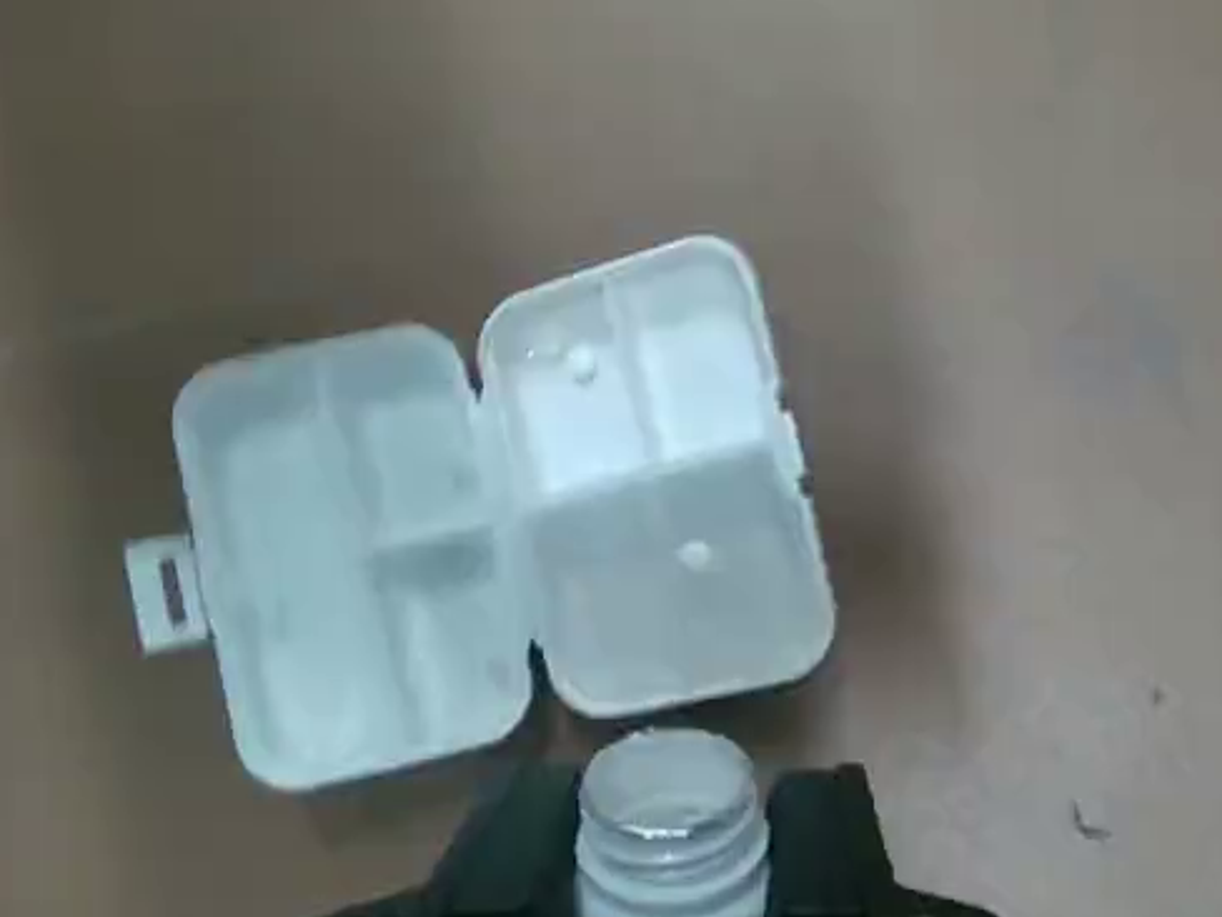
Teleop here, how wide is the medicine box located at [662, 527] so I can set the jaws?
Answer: about 10.5 cm
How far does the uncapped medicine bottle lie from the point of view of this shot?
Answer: about 11.9 cm
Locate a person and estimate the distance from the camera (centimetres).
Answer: not in the image
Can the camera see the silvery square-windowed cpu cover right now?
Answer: no
